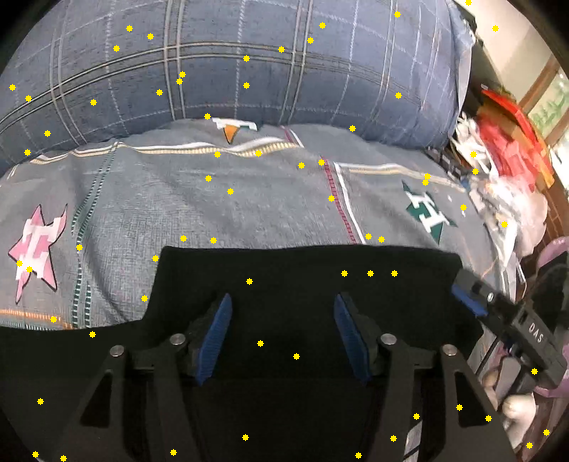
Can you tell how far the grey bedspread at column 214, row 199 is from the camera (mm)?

166

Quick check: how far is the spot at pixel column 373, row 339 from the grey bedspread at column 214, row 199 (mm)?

147

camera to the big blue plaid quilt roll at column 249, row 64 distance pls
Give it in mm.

200

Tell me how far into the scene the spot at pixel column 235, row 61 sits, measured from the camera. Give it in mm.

192

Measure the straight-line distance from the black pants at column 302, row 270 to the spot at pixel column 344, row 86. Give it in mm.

284

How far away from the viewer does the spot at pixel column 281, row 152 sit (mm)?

211

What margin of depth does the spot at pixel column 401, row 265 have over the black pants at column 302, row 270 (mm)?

24

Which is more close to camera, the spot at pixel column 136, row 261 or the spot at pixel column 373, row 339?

spot at pixel column 373, row 339

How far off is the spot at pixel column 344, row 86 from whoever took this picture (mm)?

259

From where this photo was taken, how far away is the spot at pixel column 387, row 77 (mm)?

260

